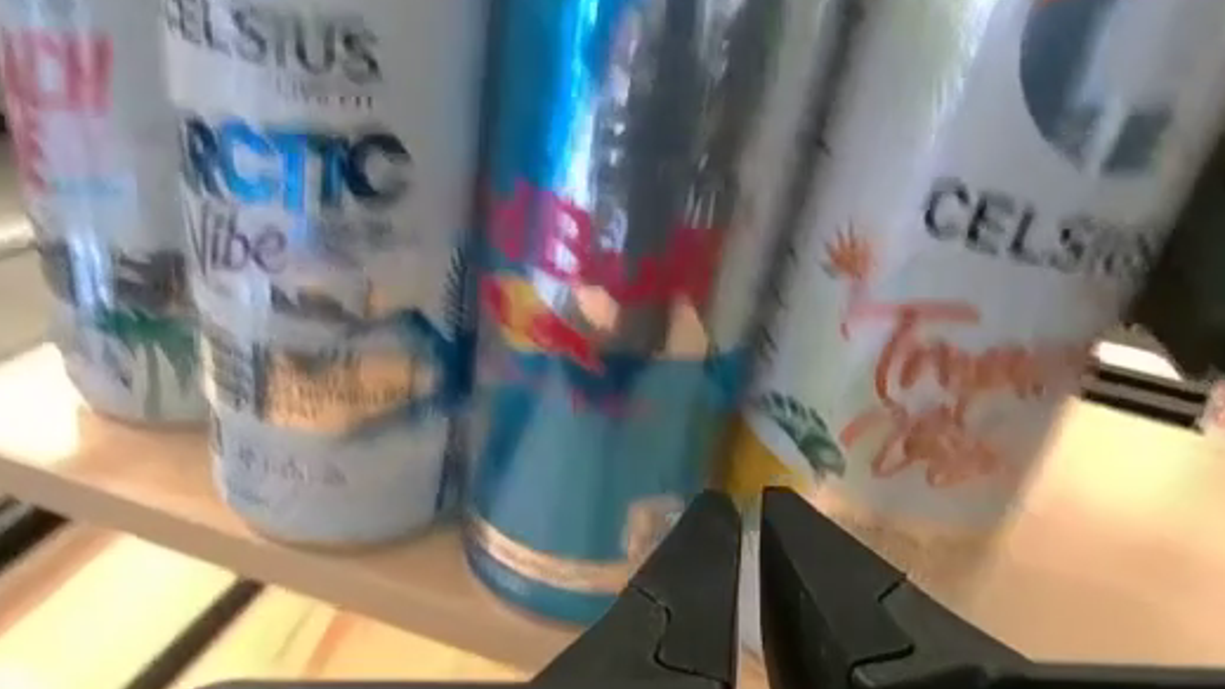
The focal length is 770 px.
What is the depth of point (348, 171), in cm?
12.2
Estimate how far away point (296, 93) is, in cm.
11.5
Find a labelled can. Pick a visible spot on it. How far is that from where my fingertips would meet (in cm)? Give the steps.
Where the fingertips would meet: pixel (741, 529), depth ≈ 11.0 cm
Labelled can: pixel (1039, 90), depth ≈ 10.0 cm
Forward = object depth - fingertip depth = 10.0 - 11.0 = -1.0 cm
Right of the fingertips ≈ 3.8 cm
Down from the fingertips ≈ -5.9 cm
Straight-line distance = √(forward² + right² + down²) = √((-1.0)² + 3.8² + (-5.9)²) = 7.1 cm
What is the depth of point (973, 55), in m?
0.100
